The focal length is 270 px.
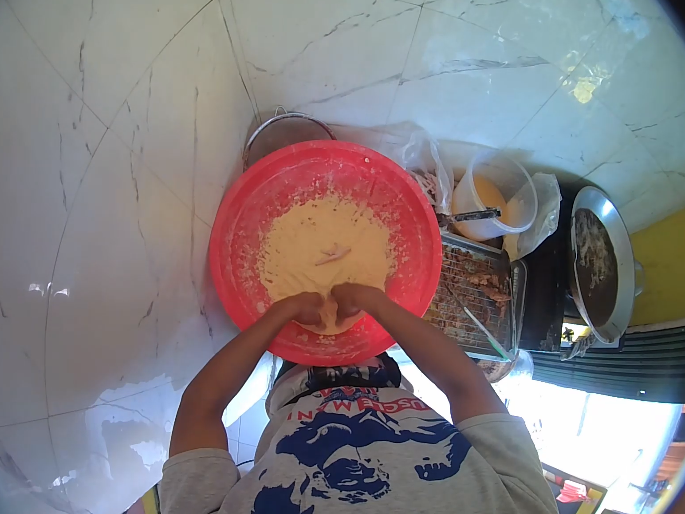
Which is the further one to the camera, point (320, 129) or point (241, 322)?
point (320, 129)

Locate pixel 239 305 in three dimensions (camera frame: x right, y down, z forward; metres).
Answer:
(-0.192, 0.092, 0.479)

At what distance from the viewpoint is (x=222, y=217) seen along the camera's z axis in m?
0.487

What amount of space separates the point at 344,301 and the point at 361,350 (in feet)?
0.316

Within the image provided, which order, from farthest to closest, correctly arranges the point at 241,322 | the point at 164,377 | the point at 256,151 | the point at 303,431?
the point at 256,151 > the point at 241,322 > the point at 164,377 > the point at 303,431

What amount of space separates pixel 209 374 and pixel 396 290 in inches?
16.60

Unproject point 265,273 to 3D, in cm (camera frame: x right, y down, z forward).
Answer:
(-18.1, 3.9, 62.3)

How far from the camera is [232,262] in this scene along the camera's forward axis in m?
0.529

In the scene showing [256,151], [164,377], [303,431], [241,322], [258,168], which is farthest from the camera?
[256,151]

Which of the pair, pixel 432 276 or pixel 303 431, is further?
pixel 432 276

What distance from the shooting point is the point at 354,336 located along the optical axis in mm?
545

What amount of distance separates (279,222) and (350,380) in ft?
1.324

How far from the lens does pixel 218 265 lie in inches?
18.56

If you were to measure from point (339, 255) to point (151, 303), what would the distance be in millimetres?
426

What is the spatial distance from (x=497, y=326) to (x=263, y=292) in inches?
24.19

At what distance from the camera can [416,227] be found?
1.850 ft

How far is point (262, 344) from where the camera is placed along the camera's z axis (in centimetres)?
40.4

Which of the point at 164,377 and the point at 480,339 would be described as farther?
the point at 480,339

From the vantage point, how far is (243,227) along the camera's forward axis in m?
0.565

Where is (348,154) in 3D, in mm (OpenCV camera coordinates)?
(15, -217, 552)

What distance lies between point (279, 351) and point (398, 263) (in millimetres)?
331

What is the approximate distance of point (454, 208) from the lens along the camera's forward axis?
0.653 metres

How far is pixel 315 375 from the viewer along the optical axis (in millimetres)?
430
